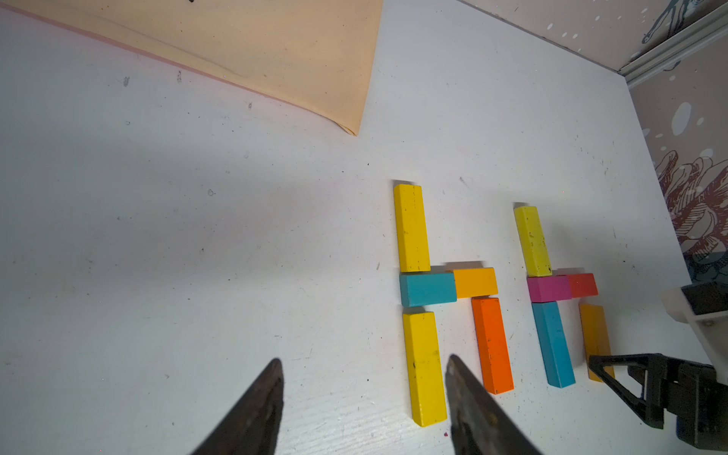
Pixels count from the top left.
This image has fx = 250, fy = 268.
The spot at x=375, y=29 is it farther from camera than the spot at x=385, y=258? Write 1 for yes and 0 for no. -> 1
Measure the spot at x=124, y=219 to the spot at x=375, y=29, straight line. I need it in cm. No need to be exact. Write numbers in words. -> thirty-three centimetres
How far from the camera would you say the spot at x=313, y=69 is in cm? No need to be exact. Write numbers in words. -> twenty-eight centimetres
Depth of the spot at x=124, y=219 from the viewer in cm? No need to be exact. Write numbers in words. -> twenty centimetres
